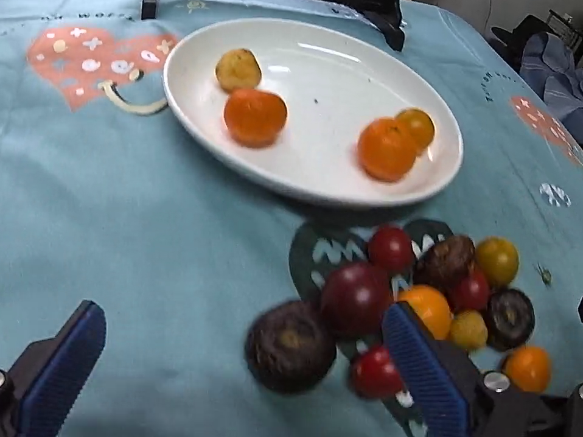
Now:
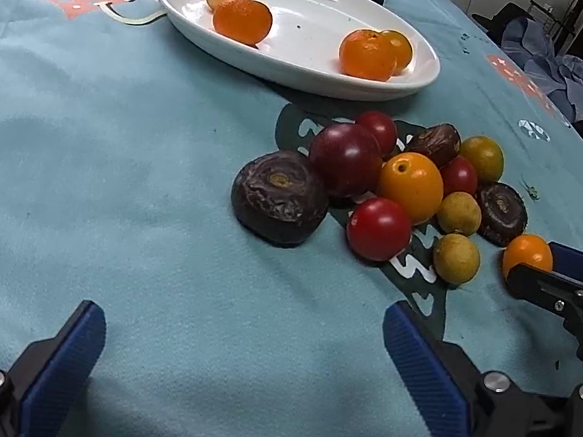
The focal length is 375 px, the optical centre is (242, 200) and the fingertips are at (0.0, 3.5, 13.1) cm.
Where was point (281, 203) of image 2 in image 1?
[290, 366]
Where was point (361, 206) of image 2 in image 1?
[367, 354]
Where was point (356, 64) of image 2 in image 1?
[375, 161]
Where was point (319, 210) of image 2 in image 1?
[327, 359]
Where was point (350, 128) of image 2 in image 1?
[363, 270]
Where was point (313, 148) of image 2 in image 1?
[326, 289]
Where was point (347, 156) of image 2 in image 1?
[358, 302]
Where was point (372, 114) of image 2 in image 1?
[388, 228]
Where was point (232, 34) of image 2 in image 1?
[245, 135]
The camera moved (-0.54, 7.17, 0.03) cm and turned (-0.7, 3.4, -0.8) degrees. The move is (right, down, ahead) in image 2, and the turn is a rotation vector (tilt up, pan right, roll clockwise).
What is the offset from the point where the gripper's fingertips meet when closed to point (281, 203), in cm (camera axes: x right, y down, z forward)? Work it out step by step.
Same point in image 1: (290, 366)
Lens distortion: too large to triangulate
Depth ≈ 15.8 cm
Right of the camera = (x - centre x) * depth / focal length = (281 - 242) * 15.8 / 375 = 1.6 cm
Down from the camera = (y - centre y) * depth / focal length = (203 - 200) * 15.8 / 375 = 0.1 cm
From the fingertips = (right, down, depth) - fingertips = (1.6, 0.1, 15.8) - (0.0, 3.5, 13.1) = (1.6, -3.4, 2.7) cm
Would closing now pinch that exact spot? no
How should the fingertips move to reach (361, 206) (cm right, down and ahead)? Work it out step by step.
Same point in image 1: (367, 354)
Lens distortion: too large to triangulate
Depth ≈ 16.8 cm
Right of the camera ≈ 5.5 cm
Down from the camera ≈ 0.3 cm
From the fingertips = (right, down, depth) - fingertips = (5.5, 0.3, 16.8) - (0.0, 3.5, 13.1) = (5.5, -3.2, 3.7) cm
Would closing now pinch that exact spot? no
